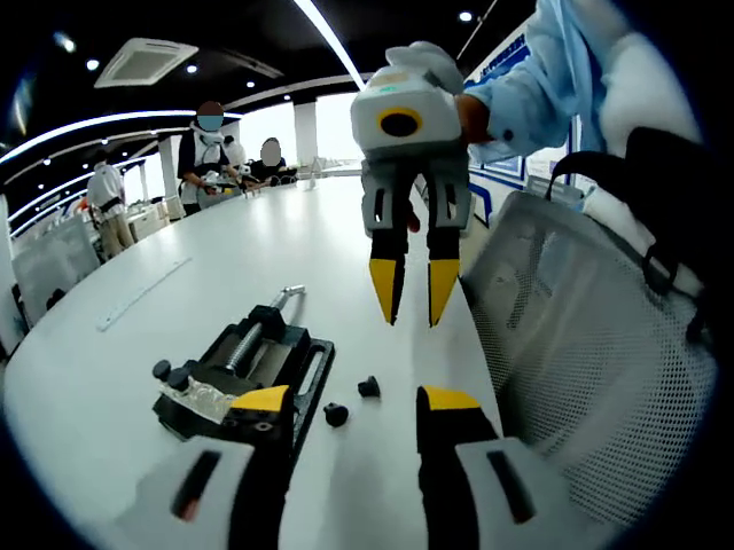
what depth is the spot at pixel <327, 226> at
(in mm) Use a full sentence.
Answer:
From the lens, the spot at pixel <327, 226> is about 608 millimeters away.
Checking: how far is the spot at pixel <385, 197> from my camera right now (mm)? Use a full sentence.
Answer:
Along the camera's viewing axis, the spot at pixel <385, 197> is 175 millimeters out.
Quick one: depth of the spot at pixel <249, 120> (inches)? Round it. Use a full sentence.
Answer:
Along the camera's viewing axis, the spot at pixel <249, 120> is 178 inches out.
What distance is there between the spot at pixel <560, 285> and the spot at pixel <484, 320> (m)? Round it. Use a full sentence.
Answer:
The actual distance between the spot at pixel <560, 285> and the spot at pixel <484, 320> is close to 0.11 meters.
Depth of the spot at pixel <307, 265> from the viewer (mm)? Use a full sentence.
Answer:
Relative to the camera, the spot at pixel <307, 265> sits at a depth of 408 millimeters.
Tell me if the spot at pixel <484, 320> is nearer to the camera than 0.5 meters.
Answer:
Yes
